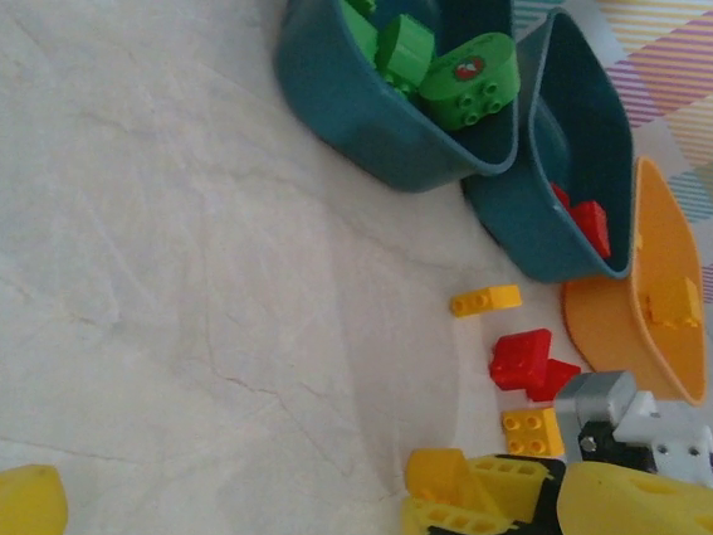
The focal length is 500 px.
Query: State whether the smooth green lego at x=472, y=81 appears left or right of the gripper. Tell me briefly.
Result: Right, as far as I can tell.
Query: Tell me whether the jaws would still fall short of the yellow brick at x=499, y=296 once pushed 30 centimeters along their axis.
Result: No
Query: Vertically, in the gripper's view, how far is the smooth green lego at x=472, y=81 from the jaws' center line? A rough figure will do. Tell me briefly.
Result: Roughly 6 centimeters up.
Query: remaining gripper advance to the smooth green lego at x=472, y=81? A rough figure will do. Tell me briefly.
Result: Close to 27 centimeters.
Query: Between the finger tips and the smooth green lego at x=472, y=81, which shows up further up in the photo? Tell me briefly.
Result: The smooth green lego at x=472, y=81 is further up in the photo.
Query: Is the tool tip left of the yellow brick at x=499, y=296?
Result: Yes
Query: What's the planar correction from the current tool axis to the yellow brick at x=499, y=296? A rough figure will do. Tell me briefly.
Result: Shift 13 centimeters right and 7 centimeters down.
